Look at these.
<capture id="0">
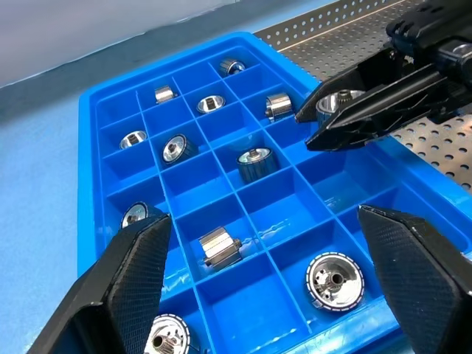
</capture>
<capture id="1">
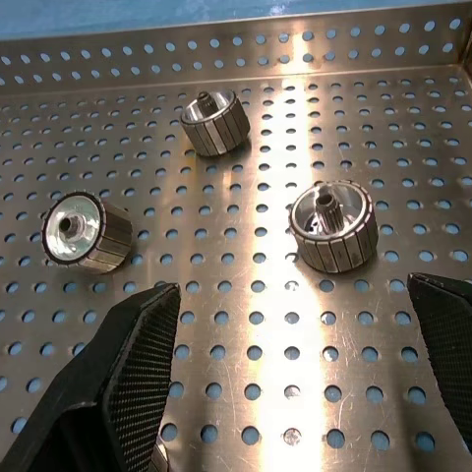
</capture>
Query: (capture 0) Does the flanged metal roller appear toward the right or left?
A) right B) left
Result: A)
